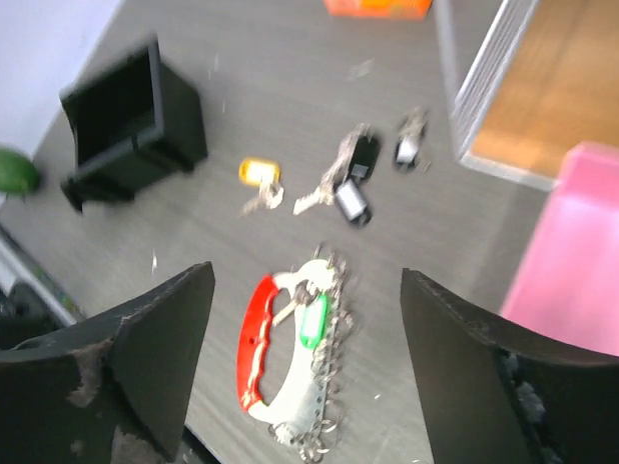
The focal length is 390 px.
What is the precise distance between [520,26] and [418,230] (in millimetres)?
188

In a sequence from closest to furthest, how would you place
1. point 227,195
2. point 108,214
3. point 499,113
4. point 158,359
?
point 158,359 < point 499,113 < point 227,195 < point 108,214

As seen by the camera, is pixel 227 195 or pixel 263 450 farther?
pixel 227 195

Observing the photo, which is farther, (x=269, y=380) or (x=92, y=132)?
(x=92, y=132)

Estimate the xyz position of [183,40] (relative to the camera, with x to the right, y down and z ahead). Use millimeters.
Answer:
(-160, -244, 496)

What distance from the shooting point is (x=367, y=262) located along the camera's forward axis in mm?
326

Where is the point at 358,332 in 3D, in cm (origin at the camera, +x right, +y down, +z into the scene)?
(3.9, 8.1, 31.5)

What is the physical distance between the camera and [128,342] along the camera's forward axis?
0.084 metres

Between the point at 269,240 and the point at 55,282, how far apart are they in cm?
30.7

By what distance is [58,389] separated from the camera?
0.061 meters

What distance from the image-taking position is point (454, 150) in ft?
1.046

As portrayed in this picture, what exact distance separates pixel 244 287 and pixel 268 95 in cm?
20.3

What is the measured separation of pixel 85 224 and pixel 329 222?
1.073ft

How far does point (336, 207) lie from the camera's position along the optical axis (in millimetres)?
350

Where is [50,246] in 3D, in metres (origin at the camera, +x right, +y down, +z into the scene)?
(-0.336, 0.019, 0.506)

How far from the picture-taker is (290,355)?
334 mm

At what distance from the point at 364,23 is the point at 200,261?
28.9 cm

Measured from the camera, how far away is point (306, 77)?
399 mm

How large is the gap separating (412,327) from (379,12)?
13.68 inches

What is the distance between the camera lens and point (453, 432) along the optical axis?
0.315ft

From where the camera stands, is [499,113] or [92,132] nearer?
[499,113]

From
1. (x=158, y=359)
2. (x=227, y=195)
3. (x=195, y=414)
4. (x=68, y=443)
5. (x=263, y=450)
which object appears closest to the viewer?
(x=68, y=443)

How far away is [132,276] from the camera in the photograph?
43.3 cm
